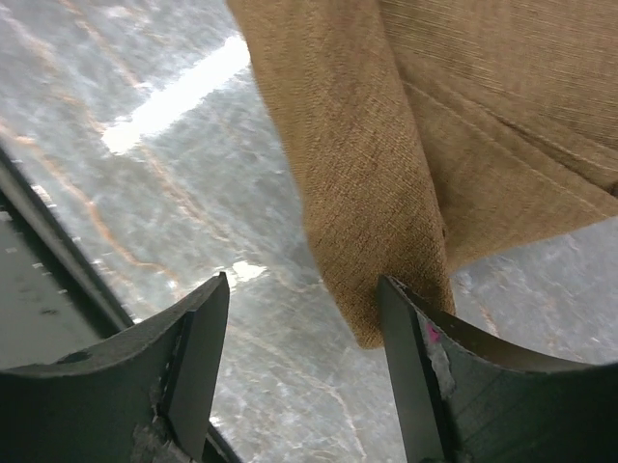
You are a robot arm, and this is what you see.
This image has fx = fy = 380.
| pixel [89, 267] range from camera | 20 centimetres |
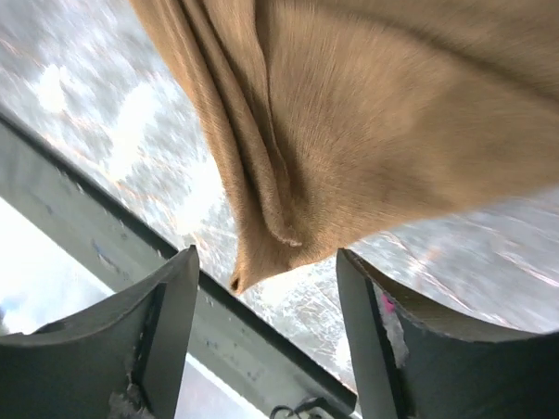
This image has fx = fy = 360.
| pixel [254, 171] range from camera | 18 centimetres |
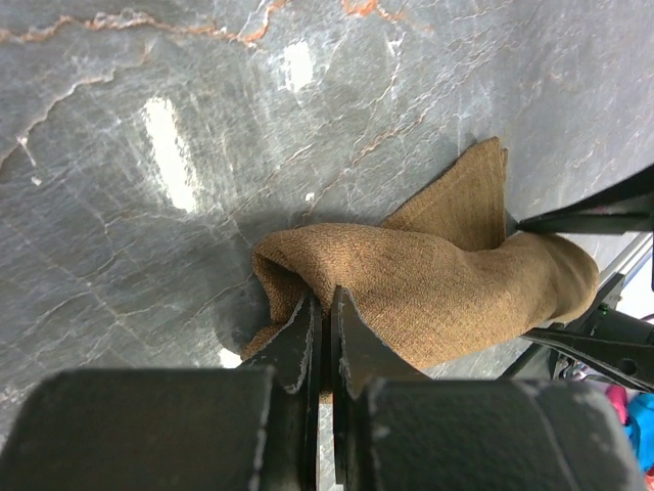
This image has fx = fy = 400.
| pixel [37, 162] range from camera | 10 centimetres |
